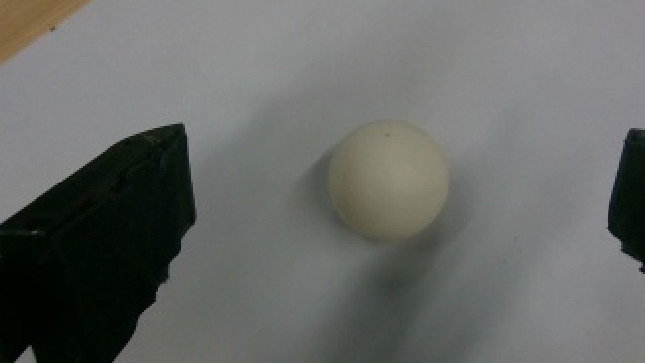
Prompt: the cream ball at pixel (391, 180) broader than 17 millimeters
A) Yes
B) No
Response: A

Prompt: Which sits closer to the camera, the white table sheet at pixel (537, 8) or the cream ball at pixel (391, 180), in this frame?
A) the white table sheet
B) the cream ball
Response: B

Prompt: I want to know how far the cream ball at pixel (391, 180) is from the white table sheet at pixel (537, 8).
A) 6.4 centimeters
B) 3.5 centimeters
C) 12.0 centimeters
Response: C

